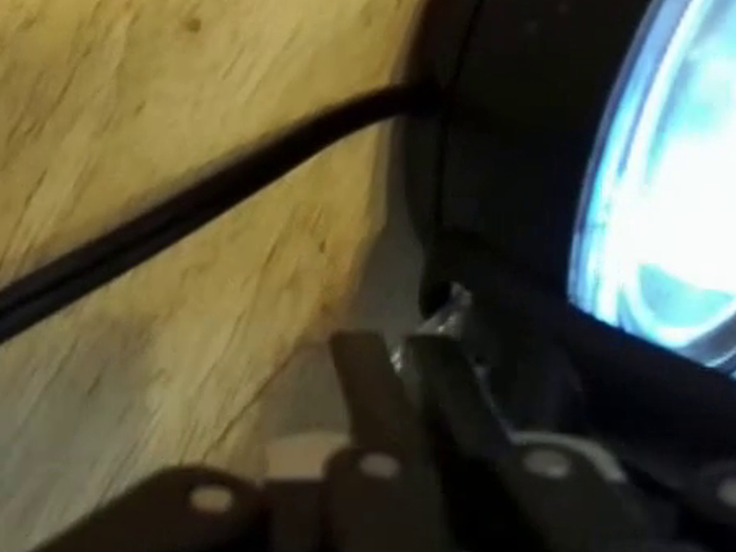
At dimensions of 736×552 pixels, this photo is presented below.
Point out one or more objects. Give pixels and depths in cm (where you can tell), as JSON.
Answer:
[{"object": "black cord", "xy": [48, 283]}, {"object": "kettle", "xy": [586, 7], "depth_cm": 22.1}]

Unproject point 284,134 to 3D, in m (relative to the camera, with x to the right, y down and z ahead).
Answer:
(-0.017, -0.029, 0.241)

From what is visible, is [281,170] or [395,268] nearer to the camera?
[281,170]

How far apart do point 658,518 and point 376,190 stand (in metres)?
0.15

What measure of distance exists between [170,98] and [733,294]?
0.15 m

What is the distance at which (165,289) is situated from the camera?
234 millimetres

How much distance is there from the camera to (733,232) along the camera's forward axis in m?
0.28

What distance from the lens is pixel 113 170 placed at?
21.3cm

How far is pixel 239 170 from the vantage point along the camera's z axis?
22.3 cm

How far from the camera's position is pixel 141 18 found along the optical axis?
204 millimetres

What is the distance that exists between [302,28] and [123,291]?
62 millimetres

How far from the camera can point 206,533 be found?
113mm

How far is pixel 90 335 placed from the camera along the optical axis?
0.736ft

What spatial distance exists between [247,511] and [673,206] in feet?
0.54

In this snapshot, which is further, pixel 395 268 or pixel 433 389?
pixel 395 268

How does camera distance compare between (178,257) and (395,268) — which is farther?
(395,268)

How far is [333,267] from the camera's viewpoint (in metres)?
0.27

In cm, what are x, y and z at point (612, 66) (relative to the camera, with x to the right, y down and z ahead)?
(4.1, -3.6, 21.5)
